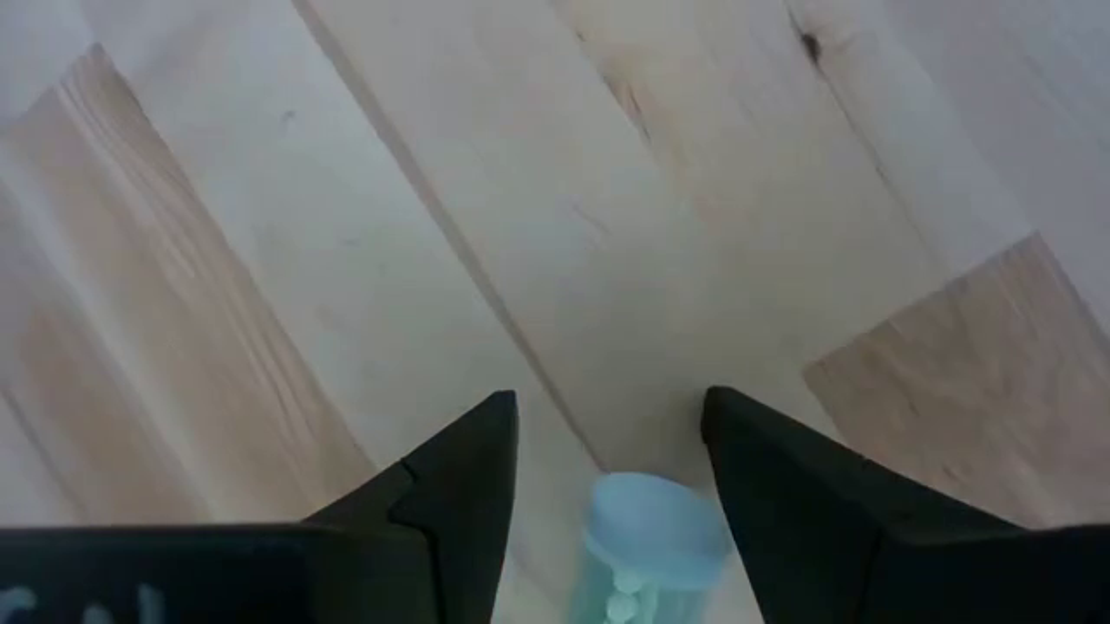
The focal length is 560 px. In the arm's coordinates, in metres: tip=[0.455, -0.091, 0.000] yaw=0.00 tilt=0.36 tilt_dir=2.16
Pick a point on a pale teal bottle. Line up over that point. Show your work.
Pale teal bottle: at (656, 531)
Spot straight below the gripper: (615, 409)
Gap right in the image ≈ 0.008 m
Gap up in the image ≈ -0.023 m
Image right, in the arm's axes = (cos(yaw), sin(yaw)) = (cos(0.00), sin(0.00)) = (1.000, 0.000)
Image up, in the arm's axes = (-sin(yaw), cos(yaw)) = (0.000, 1.000)
Move = gap right × image right + gap up × image up = 0.008 × (1.000, 0.000) + (-0.023) × (0.000, 1.000) = (0.008, -0.023) m
Goal = tip + move = (0.455, -0.091) + (0.008, -0.023) = (0.463, -0.114) m
Length of the move = √(0.008² + (-0.023)²) = 0.024 m
Already lined up (within 0.02 m)? 0.024 ≥ 0.02, so no
